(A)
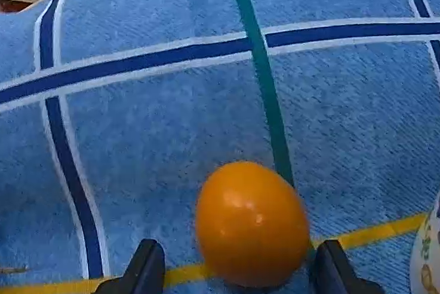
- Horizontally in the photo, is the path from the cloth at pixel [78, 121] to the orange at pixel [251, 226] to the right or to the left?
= right
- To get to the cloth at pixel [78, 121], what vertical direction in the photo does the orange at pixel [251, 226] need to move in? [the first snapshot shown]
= up
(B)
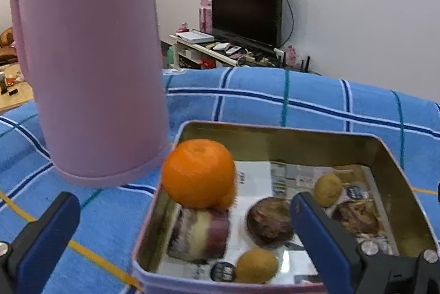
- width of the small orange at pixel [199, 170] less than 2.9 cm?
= Nope
